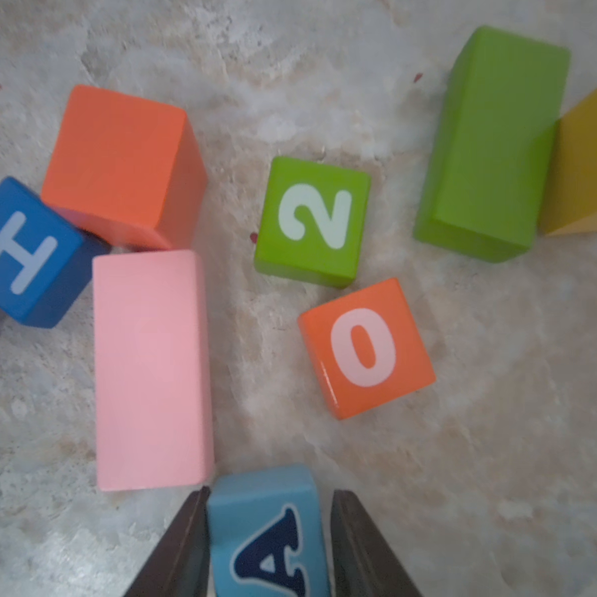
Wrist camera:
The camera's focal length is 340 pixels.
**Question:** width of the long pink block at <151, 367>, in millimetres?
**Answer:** 32 millimetres

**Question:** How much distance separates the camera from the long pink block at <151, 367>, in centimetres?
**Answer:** 9.4 centimetres

